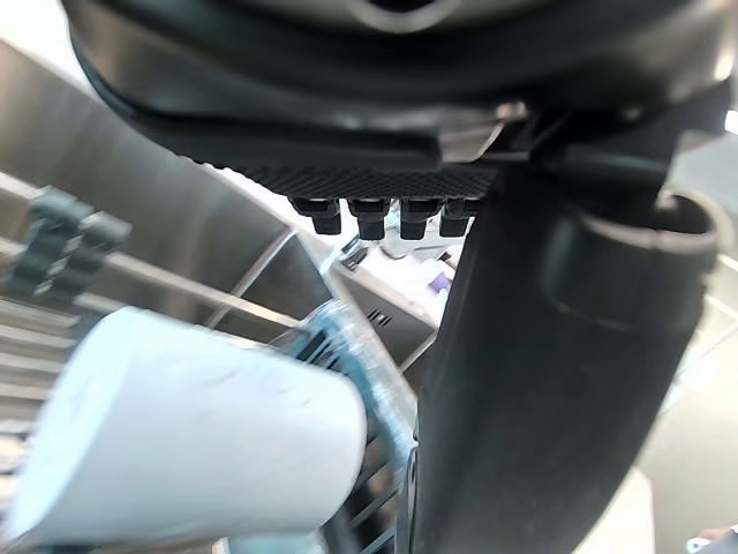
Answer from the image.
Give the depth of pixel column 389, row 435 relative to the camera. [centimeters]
21.9cm
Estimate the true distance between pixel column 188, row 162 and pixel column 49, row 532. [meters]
0.316m
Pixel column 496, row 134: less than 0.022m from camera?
no
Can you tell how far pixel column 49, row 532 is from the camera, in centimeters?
9.4cm
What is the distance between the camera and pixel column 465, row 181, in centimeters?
6.2cm
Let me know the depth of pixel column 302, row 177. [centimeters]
6.5cm
